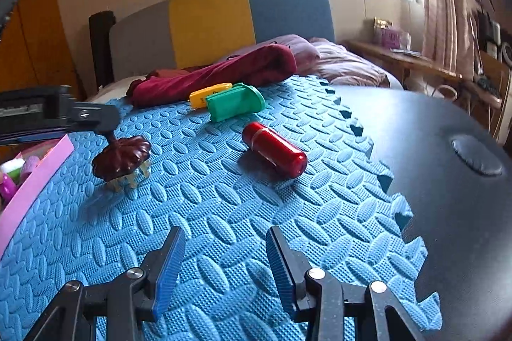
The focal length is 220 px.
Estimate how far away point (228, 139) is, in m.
0.238
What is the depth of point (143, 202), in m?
0.181
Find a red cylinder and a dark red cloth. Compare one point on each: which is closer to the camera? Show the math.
Red cylinder: pixel (262, 139), depth ~ 18.7 cm
Dark red cloth: pixel (270, 64), depth ~ 32.8 cm
Compare the depths: 18.7 < 32.8
Answer: red cylinder
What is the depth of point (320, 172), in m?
0.176
